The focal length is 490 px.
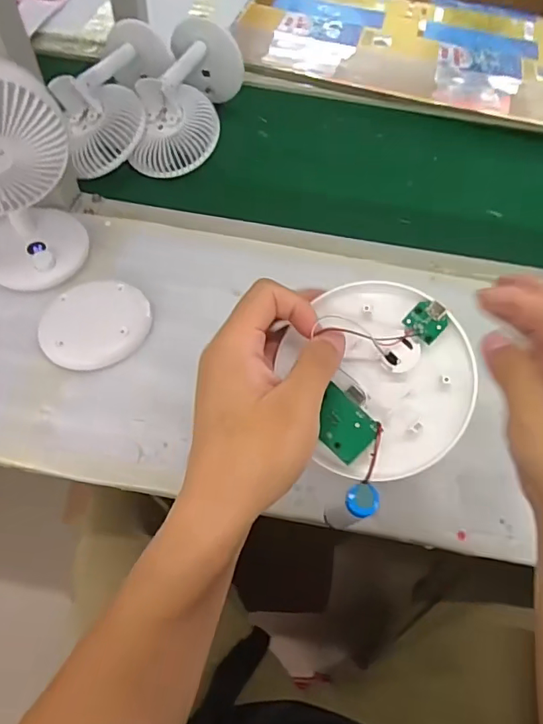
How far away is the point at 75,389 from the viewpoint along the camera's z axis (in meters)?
0.472

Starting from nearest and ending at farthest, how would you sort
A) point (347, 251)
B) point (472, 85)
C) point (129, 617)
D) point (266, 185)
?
point (129, 617) < point (347, 251) < point (266, 185) < point (472, 85)

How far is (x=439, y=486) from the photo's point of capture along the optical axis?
45.3 centimetres

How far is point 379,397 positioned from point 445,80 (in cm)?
71.3

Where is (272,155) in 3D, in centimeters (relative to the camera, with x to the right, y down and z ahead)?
(0.1, -28.6, 68.2)

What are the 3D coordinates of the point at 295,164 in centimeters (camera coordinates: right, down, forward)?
(3.3, -27.3, 67.8)

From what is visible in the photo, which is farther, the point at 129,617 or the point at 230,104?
the point at 230,104

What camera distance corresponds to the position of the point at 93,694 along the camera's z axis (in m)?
0.261

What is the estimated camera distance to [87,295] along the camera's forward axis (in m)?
0.500

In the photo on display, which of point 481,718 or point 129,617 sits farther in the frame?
point 481,718

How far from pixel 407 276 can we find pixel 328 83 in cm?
38.8

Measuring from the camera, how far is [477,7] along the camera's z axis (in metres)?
0.927

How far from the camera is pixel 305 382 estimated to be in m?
0.240

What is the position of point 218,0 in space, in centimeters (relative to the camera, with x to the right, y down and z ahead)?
(-9.6, -65.2, 88.5)

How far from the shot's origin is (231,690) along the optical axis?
47.9 cm

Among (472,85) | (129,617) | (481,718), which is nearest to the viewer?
(129,617)

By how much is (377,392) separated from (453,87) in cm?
69.4

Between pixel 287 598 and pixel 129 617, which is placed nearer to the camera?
pixel 129 617

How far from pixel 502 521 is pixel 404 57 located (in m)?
0.747

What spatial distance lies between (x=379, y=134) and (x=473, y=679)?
2.249ft

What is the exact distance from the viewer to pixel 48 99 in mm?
391

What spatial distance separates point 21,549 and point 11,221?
4.144ft

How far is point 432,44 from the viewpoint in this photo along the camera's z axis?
2.743 feet
